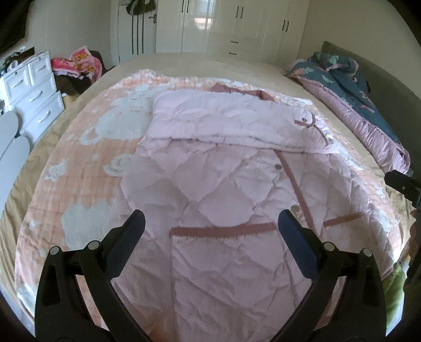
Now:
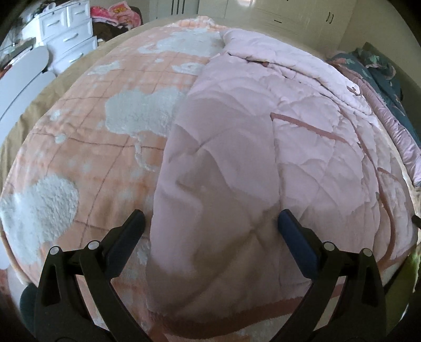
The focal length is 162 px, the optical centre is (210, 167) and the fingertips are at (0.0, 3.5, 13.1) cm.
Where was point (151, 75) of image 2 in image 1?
[88, 183]
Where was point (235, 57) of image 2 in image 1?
[156, 142]
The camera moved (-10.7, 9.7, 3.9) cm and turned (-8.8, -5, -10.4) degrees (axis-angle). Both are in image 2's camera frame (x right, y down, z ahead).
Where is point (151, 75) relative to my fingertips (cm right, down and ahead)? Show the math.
In image 1: (88, 183)
Lens distortion: too large to triangulate
Depth by eye ≈ 20.9 cm
Right of the camera ≈ -9.0 cm
Down from the camera ≈ -14.2 cm
Offset = (right, down, depth) − fingertips = (-9.0, -14.2, 20.9) − (0.0, 3.5, 13.1) = (-9.0, -17.7, 7.8) cm
Between the fingers? no
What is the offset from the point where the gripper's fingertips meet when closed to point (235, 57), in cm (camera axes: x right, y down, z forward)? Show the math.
In image 1: (156, 142)
Lens distortion: too large to triangulate
Depth by eye ≈ 24.3 cm
Right of the camera ≈ 4.6 cm
Down from the camera ≈ -19.9 cm
Offset = (right, down, depth) − fingertips = (4.6, -19.9, 24.3) − (0.0, 3.5, 13.1) = (4.6, -23.4, 11.2) cm
Between the fingers? no
